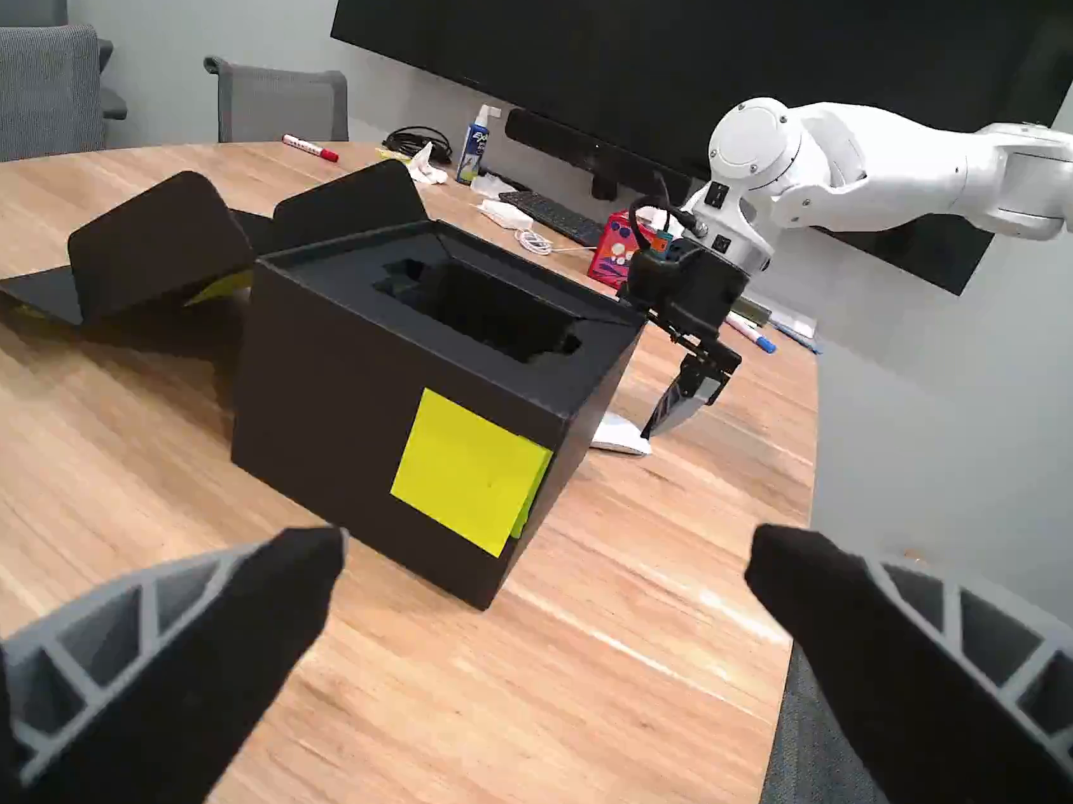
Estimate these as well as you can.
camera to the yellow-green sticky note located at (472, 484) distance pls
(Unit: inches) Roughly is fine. Estimated at 14 in.
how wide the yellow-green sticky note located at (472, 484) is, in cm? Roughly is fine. Roughly 8 cm.
